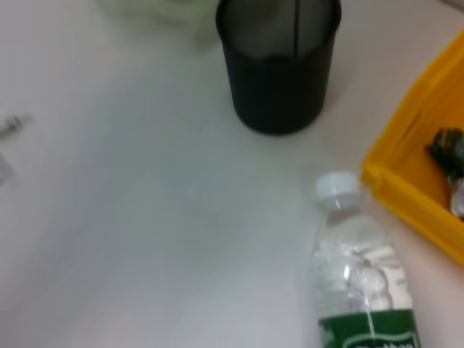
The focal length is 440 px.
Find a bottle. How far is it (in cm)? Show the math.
Pixel: (363, 297)
Endpoints: (313, 271), (395, 256)
Size in pixels = √((395 − 313)² + (271 − 256)²) = 83 px
Real size ≈ 5.6 cm
Distance from the camera = focal length × real size / size in pixels = 440 × 5.6 / 83 = 29.7 cm
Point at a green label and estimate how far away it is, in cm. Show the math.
Pixel: (388, 329)
Endpoints: (321, 328), (415, 328)
Size in pixels = 415 − 321 = 94 px
Real size ≈ 5.5 cm
Distance from the camera = focal length × real size / size in pixels = 440 × 5.5 / 94 = 25.7 cm
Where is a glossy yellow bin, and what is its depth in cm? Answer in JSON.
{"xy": [399, 180], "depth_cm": 28.4}
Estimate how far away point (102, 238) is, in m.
0.35
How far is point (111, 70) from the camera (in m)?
0.42
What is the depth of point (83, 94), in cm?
41.1
